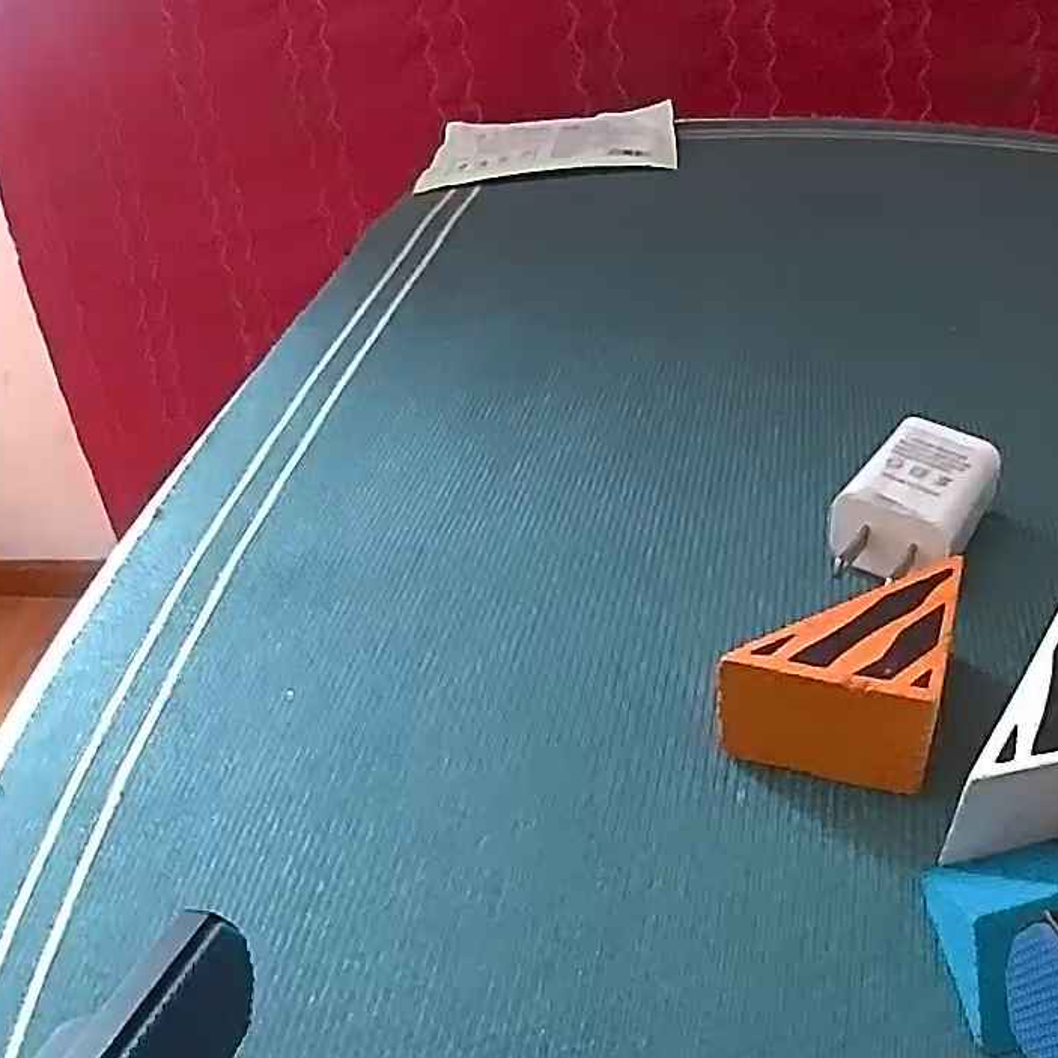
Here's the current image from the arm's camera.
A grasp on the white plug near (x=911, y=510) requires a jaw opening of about 3.0 cm.
